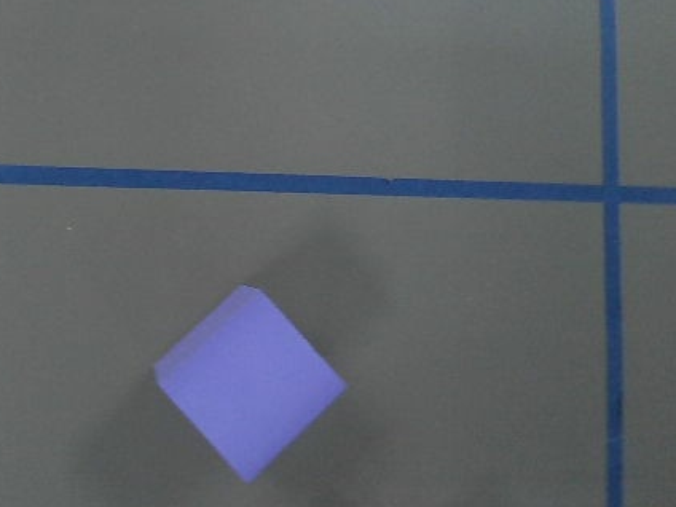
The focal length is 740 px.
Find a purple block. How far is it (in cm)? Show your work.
Pixel: (243, 377)
Opposite edges: (198, 426), (300, 334)
Apparent span = √((300 − 198)² + (426 − 334)²) = 137 px
Physical span ≈ 6.0 cm
Depth = focal length × physical span / apparent span = 740 × 6.0 / 137 = 32.4 cm
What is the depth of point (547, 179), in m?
0.422
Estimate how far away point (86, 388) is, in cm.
37.6
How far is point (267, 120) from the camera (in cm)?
40.2
